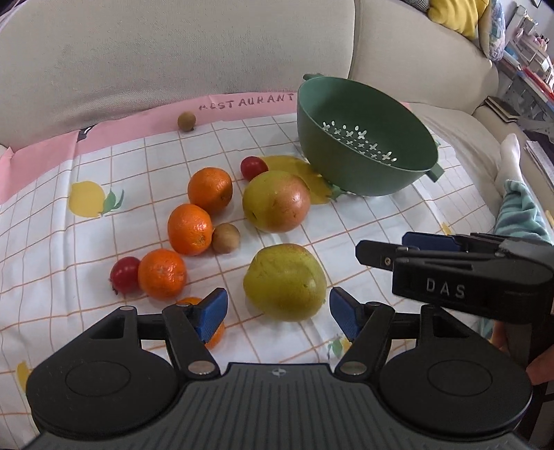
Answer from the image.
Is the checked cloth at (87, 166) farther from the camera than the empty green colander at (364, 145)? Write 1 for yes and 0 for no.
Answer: 0
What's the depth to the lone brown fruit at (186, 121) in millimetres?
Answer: 312 mm
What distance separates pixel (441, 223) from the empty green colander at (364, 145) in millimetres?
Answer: 171 mm
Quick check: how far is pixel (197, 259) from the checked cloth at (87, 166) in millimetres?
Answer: 206 mm
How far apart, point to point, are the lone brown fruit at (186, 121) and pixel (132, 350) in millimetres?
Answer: 321 mm
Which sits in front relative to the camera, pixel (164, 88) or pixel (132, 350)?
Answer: Pixel (132, 350)
